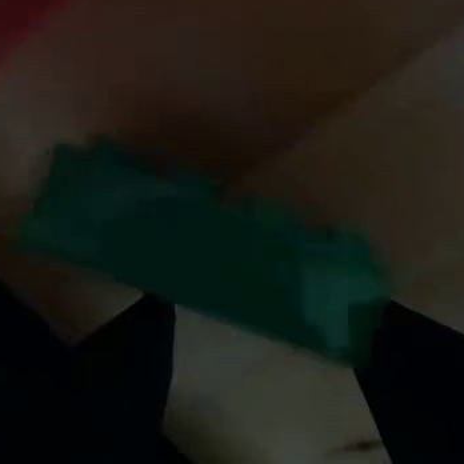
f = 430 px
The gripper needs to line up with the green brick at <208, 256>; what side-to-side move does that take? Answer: About 1.3 cm to the left, I think.
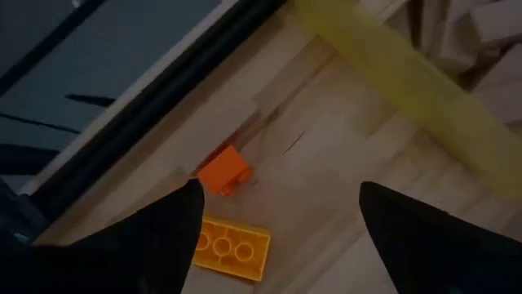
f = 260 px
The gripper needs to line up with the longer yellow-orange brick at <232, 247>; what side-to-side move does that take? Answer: About 3.1 cm to the left, I think.
